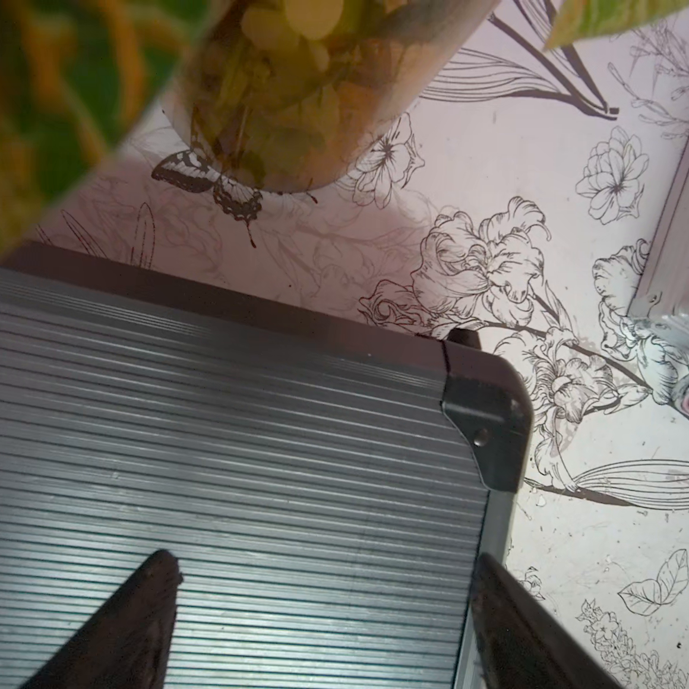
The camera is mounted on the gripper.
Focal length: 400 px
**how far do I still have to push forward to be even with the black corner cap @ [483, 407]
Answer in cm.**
6.5 cm

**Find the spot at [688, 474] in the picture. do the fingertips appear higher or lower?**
lower

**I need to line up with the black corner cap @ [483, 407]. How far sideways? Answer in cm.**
6.0 cm right

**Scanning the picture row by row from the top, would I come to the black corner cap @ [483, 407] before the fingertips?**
yes

